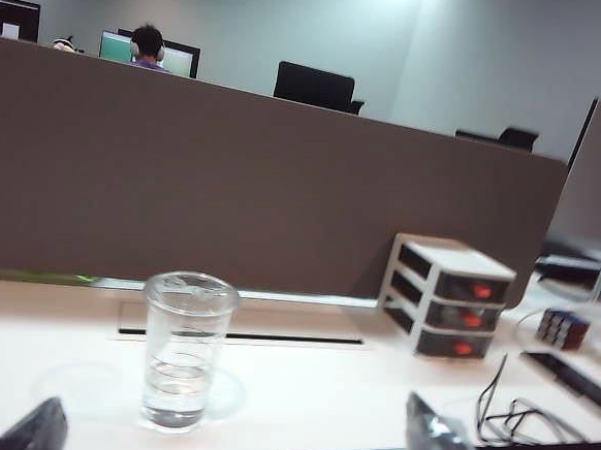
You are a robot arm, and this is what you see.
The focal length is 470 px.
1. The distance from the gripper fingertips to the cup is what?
The cup is 0.367 m away.
